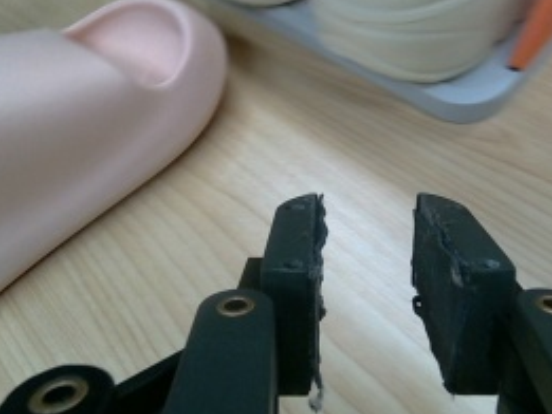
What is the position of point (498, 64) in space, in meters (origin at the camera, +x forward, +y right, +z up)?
(0.193, 0.098, 0.063)

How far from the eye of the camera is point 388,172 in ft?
0.65

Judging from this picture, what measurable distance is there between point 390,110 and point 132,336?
15.0cm

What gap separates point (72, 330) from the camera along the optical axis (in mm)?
202

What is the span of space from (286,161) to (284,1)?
95 millimetres

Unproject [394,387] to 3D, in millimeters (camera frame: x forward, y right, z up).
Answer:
(154, 41, -62)

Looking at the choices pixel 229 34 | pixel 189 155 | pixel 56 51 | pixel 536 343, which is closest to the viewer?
pixel 536 343

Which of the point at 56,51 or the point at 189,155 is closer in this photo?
the point at 56,51

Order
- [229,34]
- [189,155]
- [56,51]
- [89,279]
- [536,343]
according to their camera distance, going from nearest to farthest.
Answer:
[536,343] → [56,51] → [89,279] → [189,155] → [229,34]

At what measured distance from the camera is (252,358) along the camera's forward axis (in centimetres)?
6.1

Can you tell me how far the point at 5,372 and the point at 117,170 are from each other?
0.10m

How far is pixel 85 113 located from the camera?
193 millimetres

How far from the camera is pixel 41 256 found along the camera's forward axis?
22.4 centimetres

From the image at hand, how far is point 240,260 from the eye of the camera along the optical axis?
0.643 feet

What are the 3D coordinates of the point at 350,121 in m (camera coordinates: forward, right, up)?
(0.217, 0.036, 0.041)

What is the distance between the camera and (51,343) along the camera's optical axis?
0.664ft

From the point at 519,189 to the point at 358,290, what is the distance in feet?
0.25

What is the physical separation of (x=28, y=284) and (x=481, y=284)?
0.688 ft

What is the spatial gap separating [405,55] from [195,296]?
131mm

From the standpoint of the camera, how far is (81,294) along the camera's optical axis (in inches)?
8.29

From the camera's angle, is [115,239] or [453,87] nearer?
[453,87]

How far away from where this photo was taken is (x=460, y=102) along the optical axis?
189 millimetres

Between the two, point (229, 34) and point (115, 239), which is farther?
point (229, 34)
